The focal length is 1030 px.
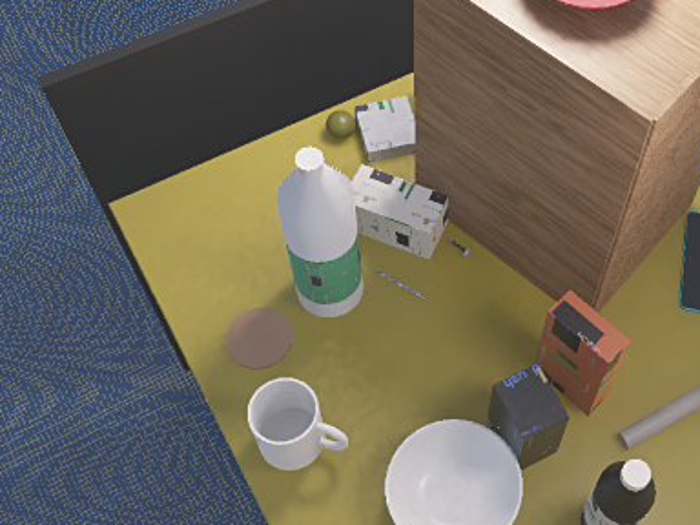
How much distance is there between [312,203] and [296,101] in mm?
596

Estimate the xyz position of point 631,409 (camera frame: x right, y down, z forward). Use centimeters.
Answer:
(35.9, 19.0, 130.1)

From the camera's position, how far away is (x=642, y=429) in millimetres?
1262

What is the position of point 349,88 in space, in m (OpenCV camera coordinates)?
(-0.002, -0.296, 1.764)

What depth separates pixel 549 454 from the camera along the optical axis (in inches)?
50.20

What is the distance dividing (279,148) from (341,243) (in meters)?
0.335

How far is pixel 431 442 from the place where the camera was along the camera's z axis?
50.08 inches

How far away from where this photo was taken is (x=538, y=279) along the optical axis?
1371 millimetres

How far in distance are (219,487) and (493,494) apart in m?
1.049

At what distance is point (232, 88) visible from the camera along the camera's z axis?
1625 millimetres

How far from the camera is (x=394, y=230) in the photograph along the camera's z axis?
4.571 ft

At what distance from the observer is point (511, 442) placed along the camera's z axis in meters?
1.224

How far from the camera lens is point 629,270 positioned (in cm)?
136.0

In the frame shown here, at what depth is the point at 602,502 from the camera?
1108mm

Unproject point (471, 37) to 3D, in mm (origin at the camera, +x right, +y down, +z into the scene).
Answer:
(127, -239, 1082)
